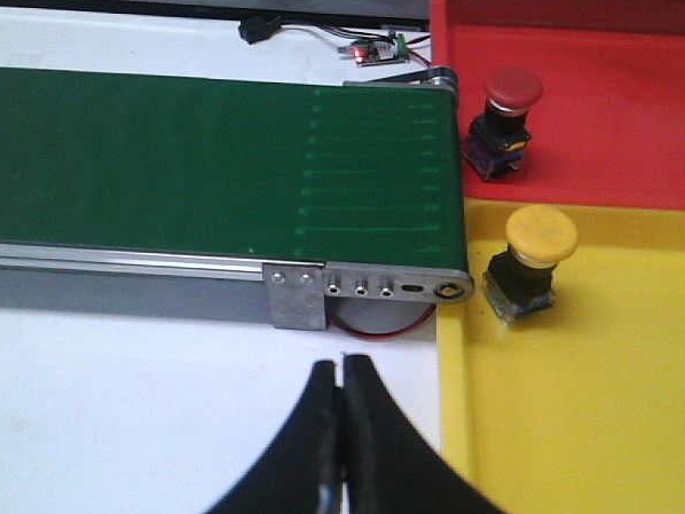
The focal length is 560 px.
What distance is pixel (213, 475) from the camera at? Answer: ~31 cm
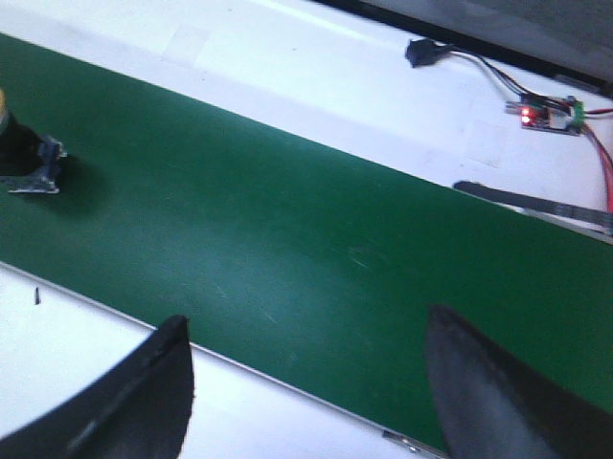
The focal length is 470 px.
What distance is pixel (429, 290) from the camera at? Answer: ~28 cm
